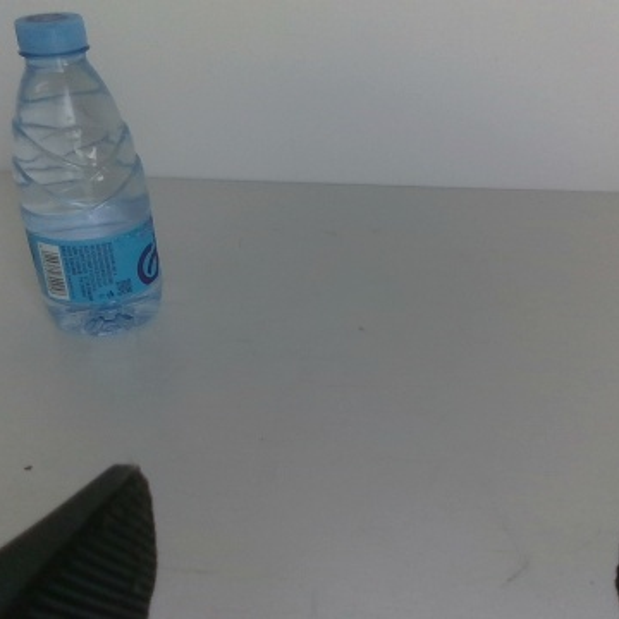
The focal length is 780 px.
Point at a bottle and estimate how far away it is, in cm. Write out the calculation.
Pixel: (78, 162)
Opposite edges: (17, 185), (140, 160)
Size in the image = √((140 − 17)² + (185 − 160)²) = 126 px
Physical size ≈ 6.3 cm
Distance = focal length × physical size / size in the image = 780 × 6.3 / 126 = 39.0 cm
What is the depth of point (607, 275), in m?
0.502
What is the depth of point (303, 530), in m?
0.307
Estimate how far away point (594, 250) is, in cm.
53.6
